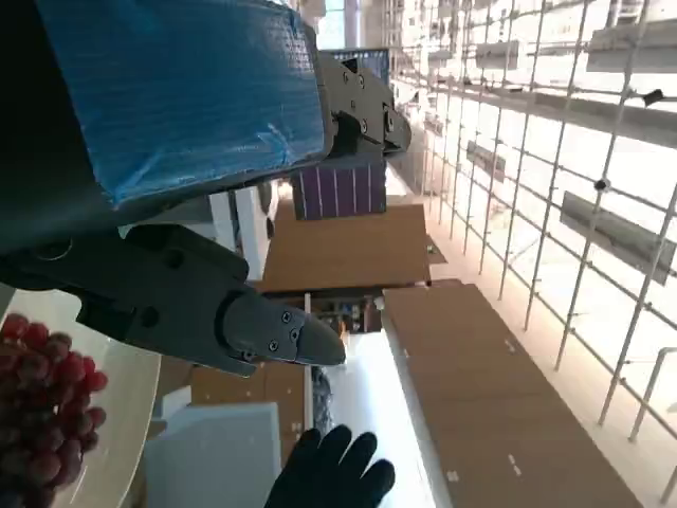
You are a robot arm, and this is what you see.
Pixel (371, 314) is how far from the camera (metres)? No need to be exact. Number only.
2.85

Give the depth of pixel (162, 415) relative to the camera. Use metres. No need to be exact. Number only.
0.95

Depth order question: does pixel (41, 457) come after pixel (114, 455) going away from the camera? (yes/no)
No

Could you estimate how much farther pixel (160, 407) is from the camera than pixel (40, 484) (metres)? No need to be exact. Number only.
0.64

